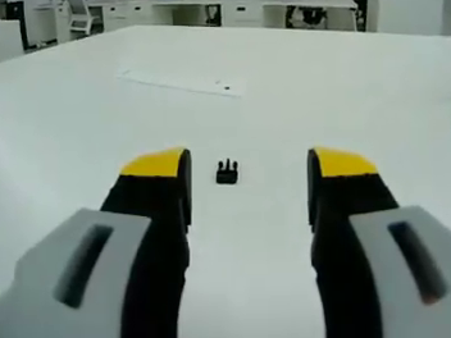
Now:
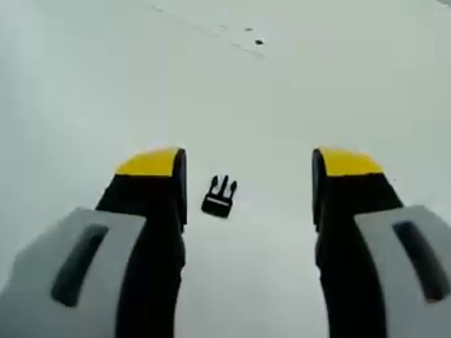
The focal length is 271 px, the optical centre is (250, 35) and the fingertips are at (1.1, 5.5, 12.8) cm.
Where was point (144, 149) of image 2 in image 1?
[146, 152]
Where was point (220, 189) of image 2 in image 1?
[225, 167]
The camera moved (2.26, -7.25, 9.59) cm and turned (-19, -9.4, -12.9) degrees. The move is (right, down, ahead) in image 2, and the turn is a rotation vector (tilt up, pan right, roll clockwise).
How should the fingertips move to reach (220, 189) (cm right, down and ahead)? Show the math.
Same point in image 1: (225, 167)
Lens distortion: large, but it has little effect on this depth
With the camera's turn undone = (225, 167) rotated by (19, 9.4, 12.9) degrees = (253, 65)
Shift in y = 65 - 189 = -124 px
Pixels from centre = 65 - 35 = 30 px
Depth = (focal length × move down - pixels from centre × move ahead) / shift = (271 × (-7.25) - 30 × 9.59) / (-124) = (-1964.75 - 287.7) / (-124) = -2252.45 / (-124) = 18.2 cm
Right of the camera ≈ -2.3 cm
Down from the camera ≈ 11.8 cm
From the fingertips = (right, down, depth) - fingertips = (-2.3, 11.8, 18.2) - (1.1, 5.5, 12.8) = (-3.4, 6.3, 5.4) cm
Between the fingers? no
